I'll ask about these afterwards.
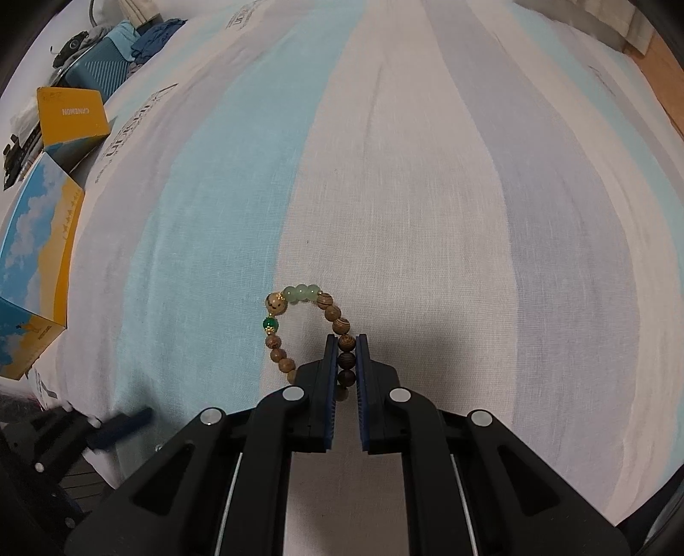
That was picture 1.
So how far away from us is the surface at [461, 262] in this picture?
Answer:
About 147 millimeters
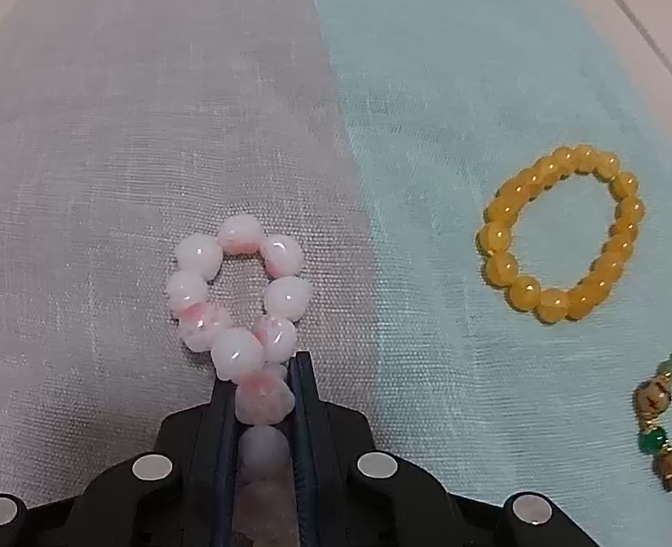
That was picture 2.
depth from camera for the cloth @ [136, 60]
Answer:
About 167 millimeters
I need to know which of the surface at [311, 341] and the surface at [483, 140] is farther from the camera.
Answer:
The surface at [483, 140]
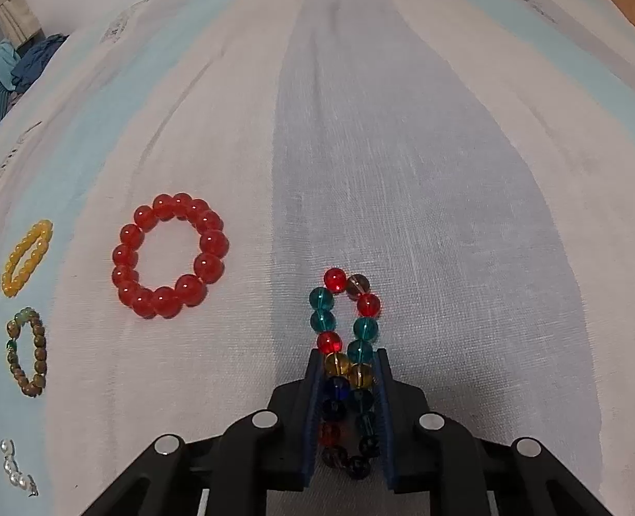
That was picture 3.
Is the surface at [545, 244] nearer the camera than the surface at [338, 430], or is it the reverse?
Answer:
The surface at [338, 430]
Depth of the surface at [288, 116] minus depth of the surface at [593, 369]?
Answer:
About 104 millimeters
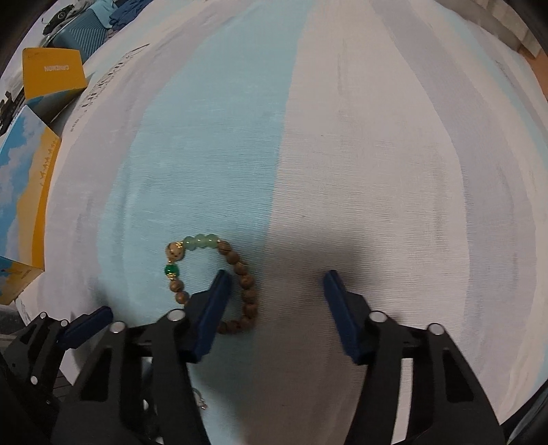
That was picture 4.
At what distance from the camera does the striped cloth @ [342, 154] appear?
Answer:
About 134 millimeters
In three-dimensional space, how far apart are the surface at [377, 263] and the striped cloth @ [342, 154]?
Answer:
About 75 millimeters
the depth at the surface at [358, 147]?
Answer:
About 135 millimeters
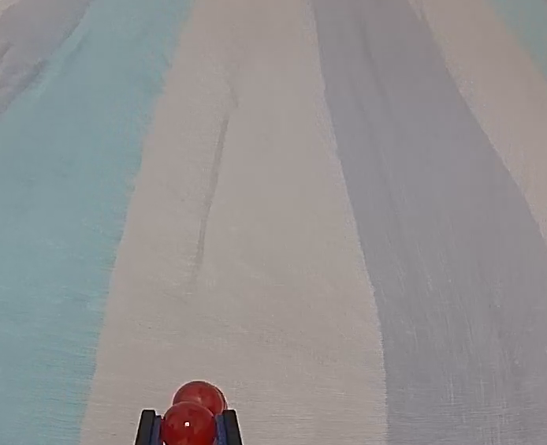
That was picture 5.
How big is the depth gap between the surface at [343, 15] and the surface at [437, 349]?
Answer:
About 316 millimeters
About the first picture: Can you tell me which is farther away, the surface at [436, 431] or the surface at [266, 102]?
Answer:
The surface at [266, 102]
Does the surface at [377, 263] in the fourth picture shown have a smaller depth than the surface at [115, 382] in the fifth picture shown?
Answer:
Yep
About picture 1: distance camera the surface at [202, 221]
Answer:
About 174 millimeters
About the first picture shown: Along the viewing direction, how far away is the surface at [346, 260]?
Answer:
About 153 millimeters
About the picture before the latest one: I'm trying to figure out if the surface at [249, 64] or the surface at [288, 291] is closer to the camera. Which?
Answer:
The surface at [288, 291]
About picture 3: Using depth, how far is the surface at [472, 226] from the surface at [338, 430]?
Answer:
About 112 millimeters
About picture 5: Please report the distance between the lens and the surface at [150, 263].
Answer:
About 277 millimeters
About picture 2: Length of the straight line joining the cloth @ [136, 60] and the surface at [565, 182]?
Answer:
About 164 millimeters
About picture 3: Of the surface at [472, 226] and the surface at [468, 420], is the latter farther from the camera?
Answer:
Nope
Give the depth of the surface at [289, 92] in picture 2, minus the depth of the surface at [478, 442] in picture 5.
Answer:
-48 millimeters
